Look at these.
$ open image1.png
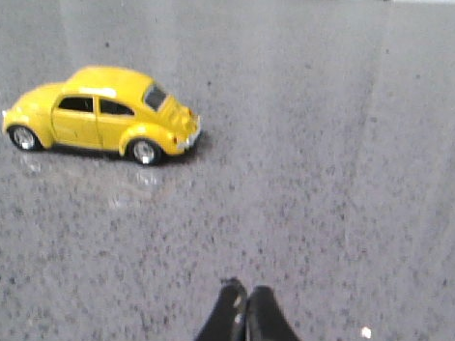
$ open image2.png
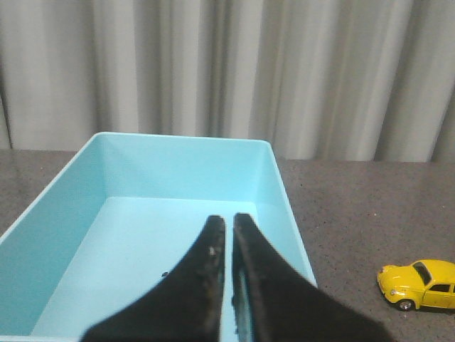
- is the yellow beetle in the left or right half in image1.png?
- Left
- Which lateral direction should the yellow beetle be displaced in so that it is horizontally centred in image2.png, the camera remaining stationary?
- Left
